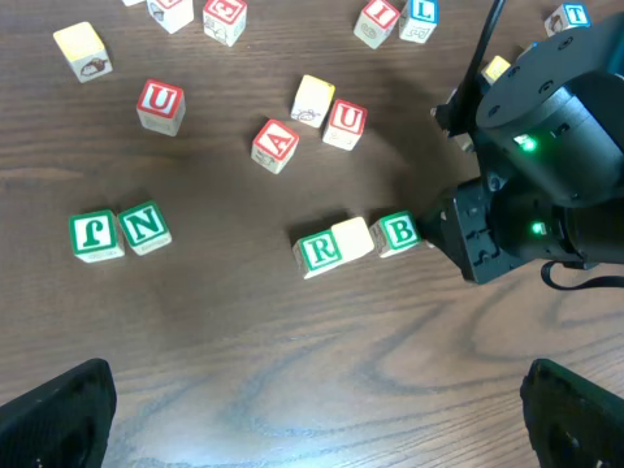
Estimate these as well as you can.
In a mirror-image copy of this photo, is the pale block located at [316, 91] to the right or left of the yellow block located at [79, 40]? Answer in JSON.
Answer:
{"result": "left"}
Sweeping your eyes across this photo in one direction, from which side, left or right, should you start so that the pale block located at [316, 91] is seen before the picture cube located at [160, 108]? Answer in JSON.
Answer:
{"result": "right"}
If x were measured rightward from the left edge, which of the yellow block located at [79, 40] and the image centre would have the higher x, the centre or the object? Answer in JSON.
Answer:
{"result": "the centre"}
